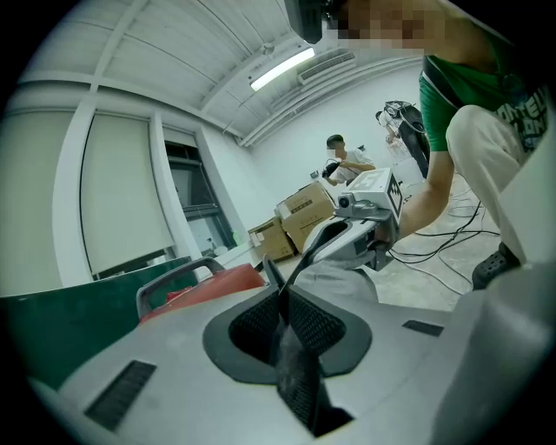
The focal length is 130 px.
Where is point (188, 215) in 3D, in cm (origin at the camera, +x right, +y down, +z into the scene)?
(-111.6, -6.3, 141.2)

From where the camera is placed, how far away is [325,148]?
2461 millimetres

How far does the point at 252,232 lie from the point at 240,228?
25.3 cm

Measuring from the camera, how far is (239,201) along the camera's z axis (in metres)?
1.91

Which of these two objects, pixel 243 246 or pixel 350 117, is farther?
pixel 350 117

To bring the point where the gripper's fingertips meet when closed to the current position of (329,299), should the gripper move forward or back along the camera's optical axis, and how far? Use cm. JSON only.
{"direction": "back", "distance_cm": 3.2}

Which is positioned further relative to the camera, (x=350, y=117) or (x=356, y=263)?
(x=350, y=117)

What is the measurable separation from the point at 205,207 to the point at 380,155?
3.28 metres

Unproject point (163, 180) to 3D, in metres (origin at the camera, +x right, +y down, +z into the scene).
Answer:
(-1.156, -0.406, 1.014)

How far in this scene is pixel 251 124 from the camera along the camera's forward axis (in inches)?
103.62

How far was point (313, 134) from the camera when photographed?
248.4cm

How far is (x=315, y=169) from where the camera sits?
2.62m

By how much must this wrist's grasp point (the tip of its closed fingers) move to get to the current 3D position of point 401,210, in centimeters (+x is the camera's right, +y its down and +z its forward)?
(18.6, -7.0, 5.4)

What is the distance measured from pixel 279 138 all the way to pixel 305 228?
2456 mm

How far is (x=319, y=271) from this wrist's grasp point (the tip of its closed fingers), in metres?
0.05

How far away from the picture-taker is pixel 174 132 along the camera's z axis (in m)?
1.46

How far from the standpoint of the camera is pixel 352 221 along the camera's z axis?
0.607 ft

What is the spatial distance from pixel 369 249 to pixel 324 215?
1161 mm

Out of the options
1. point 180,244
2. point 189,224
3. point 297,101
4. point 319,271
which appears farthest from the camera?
point 297,101

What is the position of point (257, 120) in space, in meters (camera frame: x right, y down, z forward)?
(-0.528, -2.353, 2.586)

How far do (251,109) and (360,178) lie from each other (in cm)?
310.0

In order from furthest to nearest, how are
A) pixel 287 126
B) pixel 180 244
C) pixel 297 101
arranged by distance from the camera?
pixel 287 126 → pixel 297 101 → pixel 180 244

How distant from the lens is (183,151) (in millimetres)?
1650

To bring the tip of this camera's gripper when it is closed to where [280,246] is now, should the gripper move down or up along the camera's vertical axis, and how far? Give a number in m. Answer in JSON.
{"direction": "down", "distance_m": 0.248}

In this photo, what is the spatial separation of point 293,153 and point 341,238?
3.00 m

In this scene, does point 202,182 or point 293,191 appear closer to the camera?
point 202,182

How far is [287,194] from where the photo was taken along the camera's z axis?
2.92 metres
